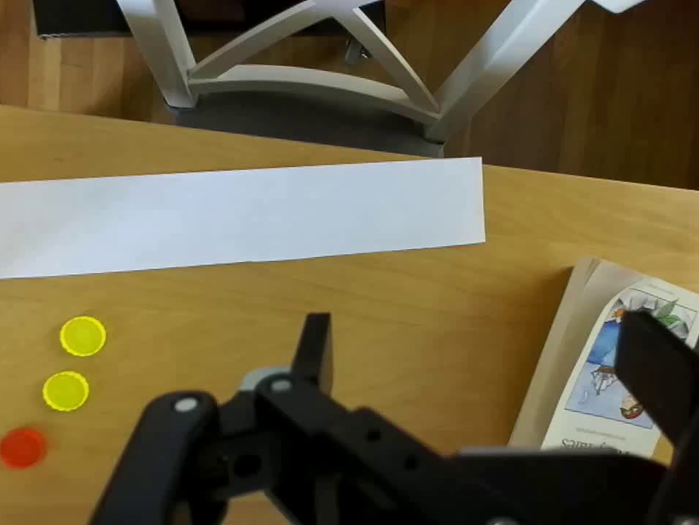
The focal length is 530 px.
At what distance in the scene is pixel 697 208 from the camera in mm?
489

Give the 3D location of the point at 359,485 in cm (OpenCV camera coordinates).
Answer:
(0.2, 3.6, 8.6)

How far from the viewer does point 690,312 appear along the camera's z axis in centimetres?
44.7

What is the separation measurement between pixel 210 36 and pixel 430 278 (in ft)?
2.806

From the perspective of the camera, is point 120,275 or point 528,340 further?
point 528,340

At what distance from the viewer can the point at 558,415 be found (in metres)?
0.440

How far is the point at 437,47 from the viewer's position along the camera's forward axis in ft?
4.003

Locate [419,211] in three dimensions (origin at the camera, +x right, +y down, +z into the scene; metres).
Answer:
(0.060, -0.044, 0.458)

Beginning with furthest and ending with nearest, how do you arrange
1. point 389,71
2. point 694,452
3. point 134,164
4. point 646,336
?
point 389,71, point 134,164, point 646,336, point 694,452

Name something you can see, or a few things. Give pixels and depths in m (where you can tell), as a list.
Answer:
- book [606,364]
- red disc [21,448]: 0.439 m

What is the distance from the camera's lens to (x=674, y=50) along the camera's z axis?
131.0cm

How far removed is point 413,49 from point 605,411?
0.984m

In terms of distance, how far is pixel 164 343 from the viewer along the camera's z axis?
44.9 cm

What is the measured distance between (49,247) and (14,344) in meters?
0.082

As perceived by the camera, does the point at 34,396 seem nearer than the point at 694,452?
No

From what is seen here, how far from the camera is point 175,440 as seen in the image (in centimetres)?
9.9

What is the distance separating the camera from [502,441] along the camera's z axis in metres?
0.499

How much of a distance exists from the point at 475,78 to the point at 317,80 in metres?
0.184
